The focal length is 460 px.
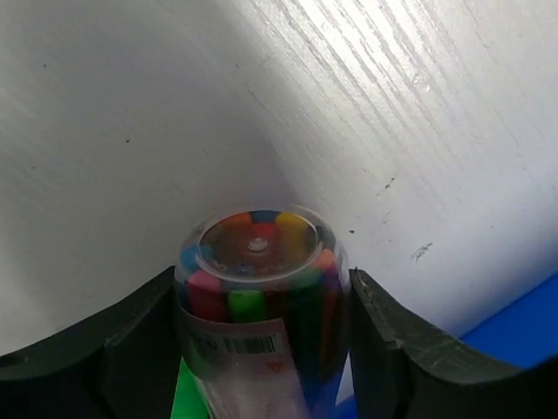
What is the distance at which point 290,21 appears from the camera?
0.391 ft

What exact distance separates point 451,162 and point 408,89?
2.9 centimetres

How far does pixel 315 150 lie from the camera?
0.448ft

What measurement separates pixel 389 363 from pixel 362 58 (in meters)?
0.082

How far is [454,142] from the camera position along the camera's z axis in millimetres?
142

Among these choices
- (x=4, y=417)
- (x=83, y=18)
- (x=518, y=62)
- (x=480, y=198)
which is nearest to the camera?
(x=4, y=417)

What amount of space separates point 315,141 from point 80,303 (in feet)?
0.302

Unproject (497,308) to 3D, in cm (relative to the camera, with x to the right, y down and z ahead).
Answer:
(8.6, 3.9, 17.8)

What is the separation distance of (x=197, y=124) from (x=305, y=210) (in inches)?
1.62

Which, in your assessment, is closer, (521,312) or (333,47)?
(333,47)

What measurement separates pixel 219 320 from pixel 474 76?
9.9 centimetres

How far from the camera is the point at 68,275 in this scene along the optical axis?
144 mm

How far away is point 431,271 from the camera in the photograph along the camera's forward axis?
0.164 meters

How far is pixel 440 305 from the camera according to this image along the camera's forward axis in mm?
173

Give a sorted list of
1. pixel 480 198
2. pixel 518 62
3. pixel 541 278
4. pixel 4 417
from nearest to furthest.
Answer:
1. pixel 4 417
2. pixel 518 62
3. pixel 480 198
4. pixel 541 278

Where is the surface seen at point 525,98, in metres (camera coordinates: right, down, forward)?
(0.075, -0.034, 0.139)

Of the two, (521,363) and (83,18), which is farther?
(521,363)

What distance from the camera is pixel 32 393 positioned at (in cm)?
5.8

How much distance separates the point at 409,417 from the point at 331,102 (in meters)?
0.087

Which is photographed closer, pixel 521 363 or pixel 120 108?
pixel 120 108

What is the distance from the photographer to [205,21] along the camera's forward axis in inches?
4.58

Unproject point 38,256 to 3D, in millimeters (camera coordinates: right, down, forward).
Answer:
(-73, 14, 139)

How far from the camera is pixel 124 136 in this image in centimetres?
12.7
